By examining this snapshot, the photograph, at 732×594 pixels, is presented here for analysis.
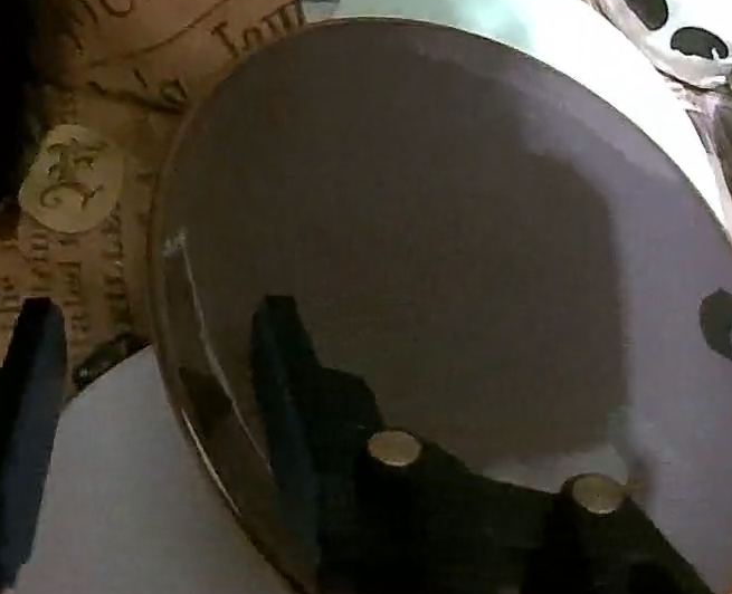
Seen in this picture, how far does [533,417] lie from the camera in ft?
0.597

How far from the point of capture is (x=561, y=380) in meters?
0.192

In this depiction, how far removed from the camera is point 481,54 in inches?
8.60

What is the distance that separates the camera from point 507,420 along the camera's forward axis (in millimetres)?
179

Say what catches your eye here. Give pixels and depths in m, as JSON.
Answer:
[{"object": "purple plate", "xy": [450, 303], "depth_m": 0.190}]

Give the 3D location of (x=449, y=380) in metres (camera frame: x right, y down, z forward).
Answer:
(0.022, 0.022, 0.178)

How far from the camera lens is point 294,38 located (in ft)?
0.612

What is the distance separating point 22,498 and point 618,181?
212mm

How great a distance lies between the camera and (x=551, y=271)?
210 millimetres

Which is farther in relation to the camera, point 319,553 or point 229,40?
point 229,40

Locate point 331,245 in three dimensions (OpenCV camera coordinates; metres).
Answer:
(-0.009, -0.013, 0.175)

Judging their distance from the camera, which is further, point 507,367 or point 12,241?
point 507,367

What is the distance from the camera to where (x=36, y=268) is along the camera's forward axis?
0.161m

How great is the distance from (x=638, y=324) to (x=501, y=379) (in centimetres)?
5.9

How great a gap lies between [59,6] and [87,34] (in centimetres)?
1.2

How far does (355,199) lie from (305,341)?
76mm

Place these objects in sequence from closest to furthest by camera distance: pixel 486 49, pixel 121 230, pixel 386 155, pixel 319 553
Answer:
pixel 319 553, pixel 121 230, pixel 386 155, pixel 486 49

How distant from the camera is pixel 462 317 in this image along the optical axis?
18.9cm
